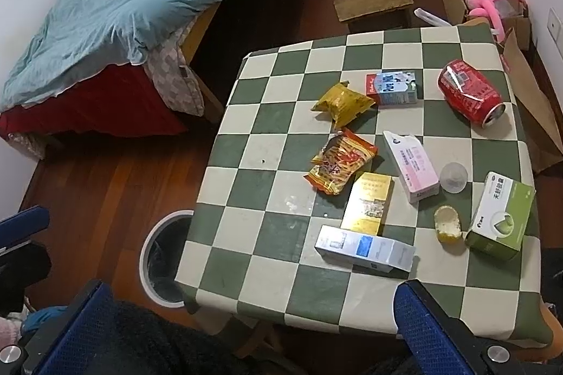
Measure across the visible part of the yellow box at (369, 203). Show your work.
Physical size ~ 5.6 cm
Edges: (349, 197), (387, 208)
Apparent size = sqrt((387 - 349)**2 + (208 - 197)**2) = 40 px
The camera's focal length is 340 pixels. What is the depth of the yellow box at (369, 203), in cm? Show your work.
Depth = focal length * physical size / apparent size = 340 * 5.6 / 40 = 47.6 cm
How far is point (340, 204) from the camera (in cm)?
47.9
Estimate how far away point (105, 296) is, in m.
0.101
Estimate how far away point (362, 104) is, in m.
0.507
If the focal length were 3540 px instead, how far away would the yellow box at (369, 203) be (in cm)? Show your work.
Depth = focal length * physical size / apparent size = 3540 * 5.6 / 40 = 495.6 cm
